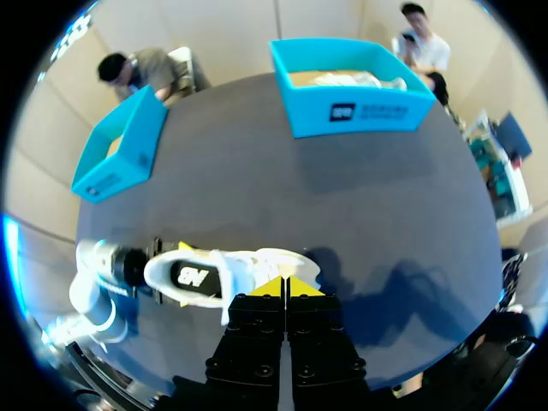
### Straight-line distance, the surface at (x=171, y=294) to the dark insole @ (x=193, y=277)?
5.4 centimeters

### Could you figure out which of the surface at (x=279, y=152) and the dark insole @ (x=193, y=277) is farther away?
the surface at (x=279, y=152)

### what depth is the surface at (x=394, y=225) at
32.4 centimeters

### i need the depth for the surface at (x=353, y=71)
46.8 centimeters

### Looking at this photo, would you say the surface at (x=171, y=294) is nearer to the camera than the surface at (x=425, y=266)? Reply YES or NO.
YES

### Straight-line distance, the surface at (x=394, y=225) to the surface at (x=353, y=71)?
54.7 centimeters

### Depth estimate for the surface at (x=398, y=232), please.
31.9 centimeters

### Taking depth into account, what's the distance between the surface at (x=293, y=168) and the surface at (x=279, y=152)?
5.0 centimeters

